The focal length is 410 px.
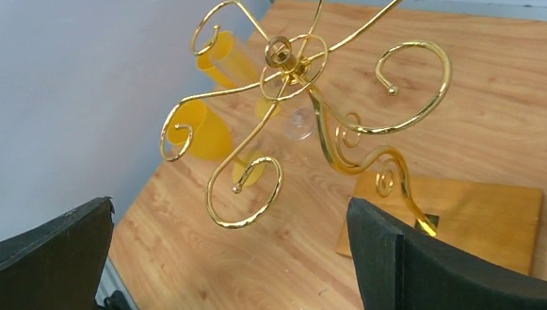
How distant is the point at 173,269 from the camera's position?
72.5cm

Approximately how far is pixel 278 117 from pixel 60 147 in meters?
0.462

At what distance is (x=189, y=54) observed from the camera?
3.036ft

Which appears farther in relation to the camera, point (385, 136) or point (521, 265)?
point (385, 136)

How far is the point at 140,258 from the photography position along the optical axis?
0.790m

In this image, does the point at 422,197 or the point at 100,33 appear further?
the point at 100,33

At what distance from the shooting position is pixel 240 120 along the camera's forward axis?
0.816m

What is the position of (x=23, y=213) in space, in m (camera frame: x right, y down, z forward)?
(-0.531, 0.124, 0.817)

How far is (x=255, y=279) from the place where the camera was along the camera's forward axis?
0.612m

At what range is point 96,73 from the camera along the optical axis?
0.811m

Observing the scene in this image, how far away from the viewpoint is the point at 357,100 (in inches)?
26.24

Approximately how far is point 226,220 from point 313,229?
7.24 inches

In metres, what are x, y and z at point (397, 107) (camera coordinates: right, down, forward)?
(0.183, -0.070, 0.614)

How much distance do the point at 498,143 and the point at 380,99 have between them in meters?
0.185

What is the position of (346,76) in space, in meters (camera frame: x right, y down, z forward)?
(0.124, -0.134, 0.704)

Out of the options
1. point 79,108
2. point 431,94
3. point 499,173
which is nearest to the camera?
point 499,173

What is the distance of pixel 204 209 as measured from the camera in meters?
0.756

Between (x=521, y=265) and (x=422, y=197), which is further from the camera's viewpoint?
(x=422, y=197)

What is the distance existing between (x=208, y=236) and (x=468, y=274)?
660 millimetres

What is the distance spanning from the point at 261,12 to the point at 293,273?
67.5 centimetres

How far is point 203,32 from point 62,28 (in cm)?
30.7

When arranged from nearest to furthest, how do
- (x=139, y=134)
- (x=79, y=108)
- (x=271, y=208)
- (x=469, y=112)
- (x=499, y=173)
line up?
(x=499, y=173)
(x=469, y=112)
(x=271, y=208)
(x=79, y=108)
(x=139, y=134)

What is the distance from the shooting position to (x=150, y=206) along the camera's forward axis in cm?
85.6
